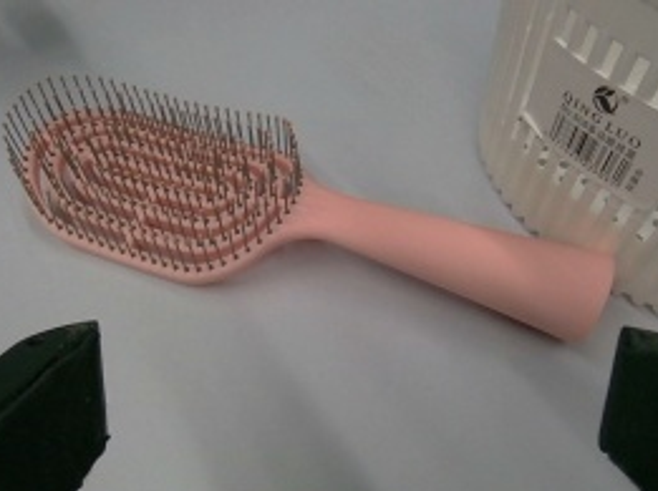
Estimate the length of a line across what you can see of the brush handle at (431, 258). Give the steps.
Actual size ~ 9.7 cm
Edge pixels: (306, 227), (604, 302)
Size in the image = sqrt((604 - 306)**2 + (302 - 227)**2) = 307 px
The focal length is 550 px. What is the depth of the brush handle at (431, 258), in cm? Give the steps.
Distance = focal length * actual size / size in the image = 550 * 9.7 / 307 = 17.4 cm
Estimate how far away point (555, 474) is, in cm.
16.2
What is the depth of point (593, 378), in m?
0.177
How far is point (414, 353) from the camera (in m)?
0.186
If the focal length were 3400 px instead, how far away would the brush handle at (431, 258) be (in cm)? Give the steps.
Distance = focal length * actual size / size in the image = 3400 * 9.7 / 307 = 107.4 cm
